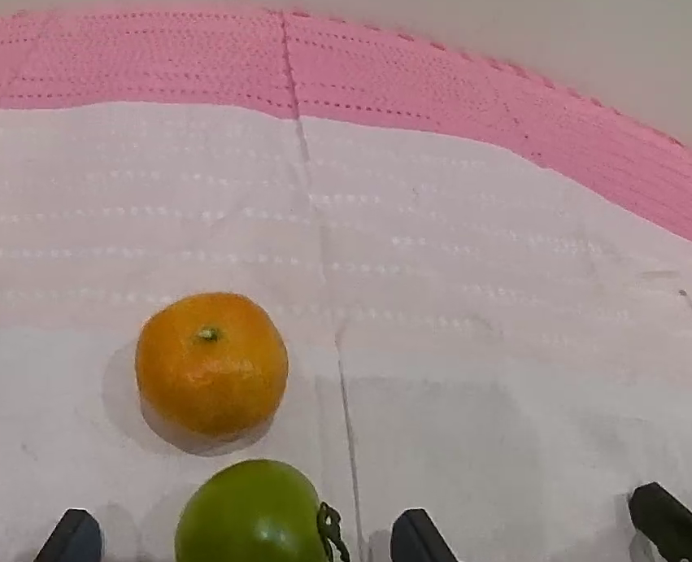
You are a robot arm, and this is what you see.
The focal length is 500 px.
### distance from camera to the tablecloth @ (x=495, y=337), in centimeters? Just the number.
18.7

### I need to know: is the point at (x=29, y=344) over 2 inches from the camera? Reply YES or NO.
YES

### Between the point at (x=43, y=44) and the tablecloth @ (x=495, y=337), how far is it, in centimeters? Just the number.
30.6

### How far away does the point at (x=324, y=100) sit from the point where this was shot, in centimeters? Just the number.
26.0

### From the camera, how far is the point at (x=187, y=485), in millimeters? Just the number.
122

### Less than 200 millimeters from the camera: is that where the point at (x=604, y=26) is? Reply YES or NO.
NO

